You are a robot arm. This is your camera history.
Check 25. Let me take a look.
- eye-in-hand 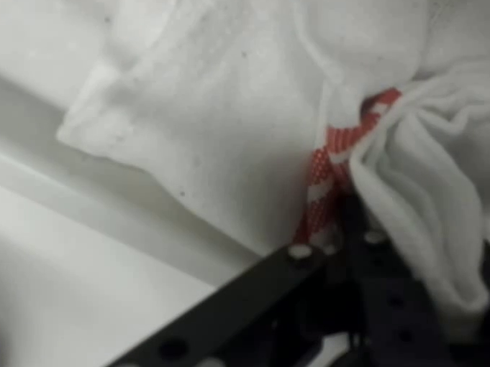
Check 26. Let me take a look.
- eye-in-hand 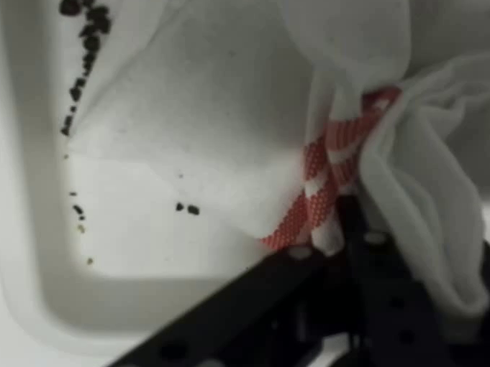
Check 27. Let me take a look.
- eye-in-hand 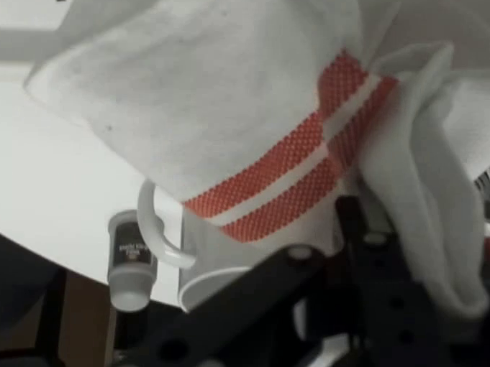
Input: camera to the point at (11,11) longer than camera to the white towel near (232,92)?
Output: Yes
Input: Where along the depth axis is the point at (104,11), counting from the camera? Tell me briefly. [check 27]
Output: I'd say 15.1 cm.
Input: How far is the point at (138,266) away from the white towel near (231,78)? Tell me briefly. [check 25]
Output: Roughly 7.9 cm.
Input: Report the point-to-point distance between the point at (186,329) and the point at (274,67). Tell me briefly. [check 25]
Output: 8.9 cm
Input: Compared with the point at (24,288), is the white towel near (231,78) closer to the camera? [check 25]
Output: Yes
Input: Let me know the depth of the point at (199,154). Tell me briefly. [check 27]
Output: Its depth is about 16.6 cm.
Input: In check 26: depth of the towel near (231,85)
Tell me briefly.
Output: Close to 16.1 cm.
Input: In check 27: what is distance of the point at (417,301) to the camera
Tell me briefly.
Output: 9.7 cm, roughly.
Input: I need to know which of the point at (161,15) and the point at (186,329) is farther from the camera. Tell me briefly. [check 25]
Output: The point at (161,15) is the more distant one.
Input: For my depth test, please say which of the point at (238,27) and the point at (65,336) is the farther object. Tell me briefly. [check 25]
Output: The point at (65,336) is further away.
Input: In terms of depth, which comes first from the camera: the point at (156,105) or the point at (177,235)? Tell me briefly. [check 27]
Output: It looks like the point at (156,105) is nearer.
